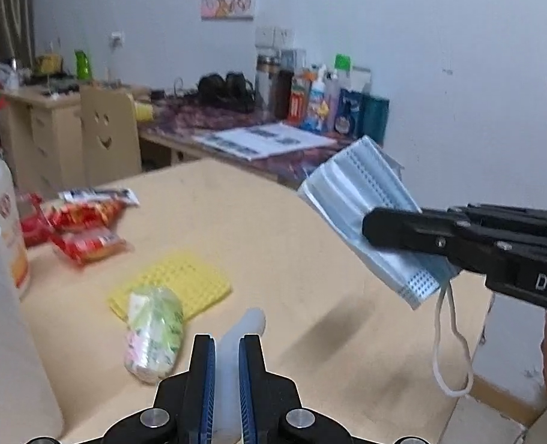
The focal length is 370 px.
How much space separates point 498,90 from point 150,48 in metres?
1.563

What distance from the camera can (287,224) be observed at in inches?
20.64

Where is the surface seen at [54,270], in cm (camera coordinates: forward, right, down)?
(35.0, -23.8, 5.1)

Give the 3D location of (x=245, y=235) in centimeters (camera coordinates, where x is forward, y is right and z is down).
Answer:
(48.0, -3.7, 1.8)

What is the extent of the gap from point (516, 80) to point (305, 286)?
0.913 metres

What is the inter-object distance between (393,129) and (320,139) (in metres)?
0.280

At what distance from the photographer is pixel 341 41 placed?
1.105 meters

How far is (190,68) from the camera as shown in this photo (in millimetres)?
1546

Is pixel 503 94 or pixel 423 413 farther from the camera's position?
pixel 503 94

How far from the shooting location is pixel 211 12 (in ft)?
4.495

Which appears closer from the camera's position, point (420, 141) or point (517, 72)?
point (517, 72)

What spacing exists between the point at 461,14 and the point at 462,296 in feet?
2.866

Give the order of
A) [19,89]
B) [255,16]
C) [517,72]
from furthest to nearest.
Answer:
[19,89] > [255,16] > [517,72]

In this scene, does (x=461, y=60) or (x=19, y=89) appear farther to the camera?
(x=19, y=89)

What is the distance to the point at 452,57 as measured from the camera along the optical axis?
915mm

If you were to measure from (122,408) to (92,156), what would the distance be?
1080mm

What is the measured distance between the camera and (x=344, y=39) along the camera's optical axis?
109.9 cm

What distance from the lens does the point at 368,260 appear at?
0.603 feet

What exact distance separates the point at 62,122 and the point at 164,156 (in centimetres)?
72.6

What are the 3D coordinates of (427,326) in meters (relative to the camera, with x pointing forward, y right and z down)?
(0.360, 0.168, 0.107)

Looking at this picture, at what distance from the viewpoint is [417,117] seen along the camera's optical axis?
1.045 m

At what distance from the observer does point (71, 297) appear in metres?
0.319

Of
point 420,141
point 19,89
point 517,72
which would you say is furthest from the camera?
point 19,89
